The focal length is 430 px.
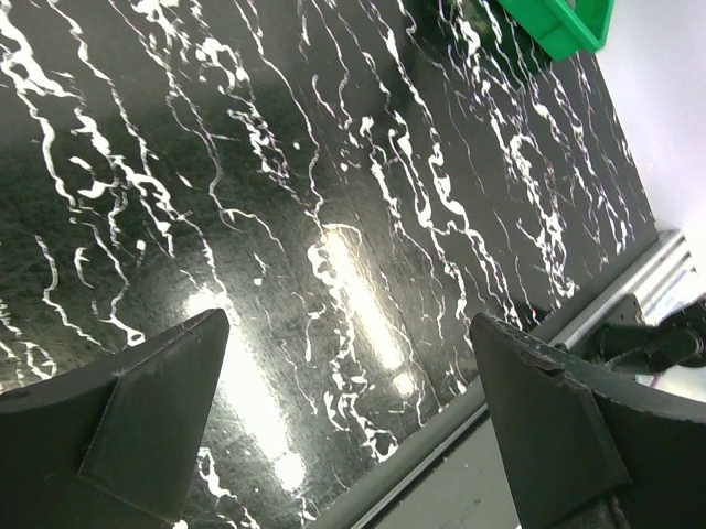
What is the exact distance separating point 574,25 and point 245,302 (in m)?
0.511

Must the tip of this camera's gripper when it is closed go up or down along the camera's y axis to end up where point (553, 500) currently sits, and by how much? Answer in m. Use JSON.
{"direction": "down", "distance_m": 0.030}

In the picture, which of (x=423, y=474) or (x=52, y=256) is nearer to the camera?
(x=52, y=256)

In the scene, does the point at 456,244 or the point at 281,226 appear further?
the point at 456,244

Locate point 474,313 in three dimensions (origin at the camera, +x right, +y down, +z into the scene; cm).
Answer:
(13.0, 4.9, 46.4)

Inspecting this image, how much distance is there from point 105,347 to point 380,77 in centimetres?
34.8

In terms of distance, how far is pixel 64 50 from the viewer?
0.298 m

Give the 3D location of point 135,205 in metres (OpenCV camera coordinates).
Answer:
(-0.159, -0.046, 0.310)

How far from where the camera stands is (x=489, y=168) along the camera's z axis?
0.501 m

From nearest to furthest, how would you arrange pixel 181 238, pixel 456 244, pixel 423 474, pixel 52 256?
pixel 52 256 < pixel 181 238 < pixel 423 474 < pixel 456 244

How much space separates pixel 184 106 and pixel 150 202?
0.083 meters

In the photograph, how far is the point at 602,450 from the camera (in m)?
0.072

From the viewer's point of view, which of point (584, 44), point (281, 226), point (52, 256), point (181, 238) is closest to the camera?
point (52, 256)

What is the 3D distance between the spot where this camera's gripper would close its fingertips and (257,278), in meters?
0.215

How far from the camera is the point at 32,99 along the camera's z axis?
0.937 feet

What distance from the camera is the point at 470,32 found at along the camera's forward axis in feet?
1.682

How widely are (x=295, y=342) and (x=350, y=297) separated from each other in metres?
0.066

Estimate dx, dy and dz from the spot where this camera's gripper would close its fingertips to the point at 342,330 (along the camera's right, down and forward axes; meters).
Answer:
(-0.009, 0.035, 0.234)

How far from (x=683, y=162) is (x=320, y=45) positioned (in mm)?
622

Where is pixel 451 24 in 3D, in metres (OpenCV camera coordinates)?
(0.113, -0.285, 0.498)

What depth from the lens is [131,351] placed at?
0.335 ft

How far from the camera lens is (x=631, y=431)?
0.065 meters

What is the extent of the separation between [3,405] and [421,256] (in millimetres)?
392

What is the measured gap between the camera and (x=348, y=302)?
15.29 inches

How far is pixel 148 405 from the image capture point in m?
0.094

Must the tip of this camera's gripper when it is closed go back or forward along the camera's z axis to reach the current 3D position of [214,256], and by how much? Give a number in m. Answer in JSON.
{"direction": "forward", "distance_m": 0.185}

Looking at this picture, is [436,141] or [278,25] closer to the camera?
[278,25]
